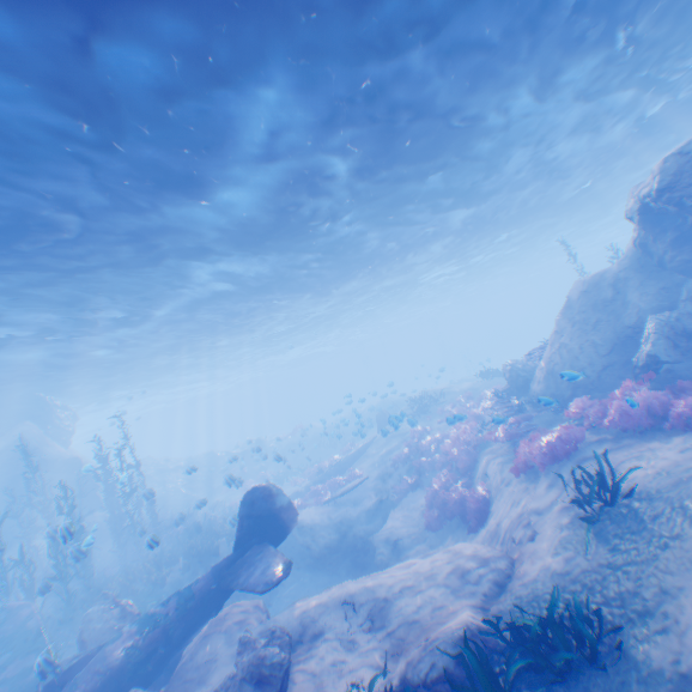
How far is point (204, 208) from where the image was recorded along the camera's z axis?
1289 centimetres

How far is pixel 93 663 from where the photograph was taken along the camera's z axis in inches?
346

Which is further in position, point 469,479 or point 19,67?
point 469,479

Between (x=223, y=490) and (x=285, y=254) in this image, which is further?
(x=223, y=490)

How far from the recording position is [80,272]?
14205mm

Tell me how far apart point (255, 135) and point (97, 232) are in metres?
6.13

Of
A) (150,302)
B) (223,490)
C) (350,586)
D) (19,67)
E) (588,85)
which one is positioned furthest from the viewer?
(223,490)

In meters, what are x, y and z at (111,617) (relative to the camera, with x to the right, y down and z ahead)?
(-6.27, 7.24, 10.67)

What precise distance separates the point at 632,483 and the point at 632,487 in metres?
0.59

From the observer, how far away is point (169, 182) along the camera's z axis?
11000 millimetres

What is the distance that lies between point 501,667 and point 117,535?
793 inches

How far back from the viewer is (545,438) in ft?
34.6

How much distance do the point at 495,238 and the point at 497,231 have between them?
2128 mm

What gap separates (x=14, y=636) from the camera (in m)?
11.9

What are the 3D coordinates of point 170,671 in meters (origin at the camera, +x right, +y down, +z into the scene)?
(-4.53, 8.38, 10.33)

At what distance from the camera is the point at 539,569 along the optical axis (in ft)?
25.1

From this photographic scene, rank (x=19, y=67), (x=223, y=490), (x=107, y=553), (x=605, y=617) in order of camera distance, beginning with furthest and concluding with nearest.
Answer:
(x=223, y=490) > (x=107, y=553) > (x=19, y=67) > (x=605, y=617)

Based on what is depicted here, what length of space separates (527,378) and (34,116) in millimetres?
18343

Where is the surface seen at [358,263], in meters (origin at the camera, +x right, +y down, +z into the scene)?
(0.85, -5.47, 25.14)

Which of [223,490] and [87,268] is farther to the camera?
[223,490]

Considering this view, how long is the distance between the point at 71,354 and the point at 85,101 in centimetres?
1960

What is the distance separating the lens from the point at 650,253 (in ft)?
43.0

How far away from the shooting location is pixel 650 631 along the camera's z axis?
5213 mm
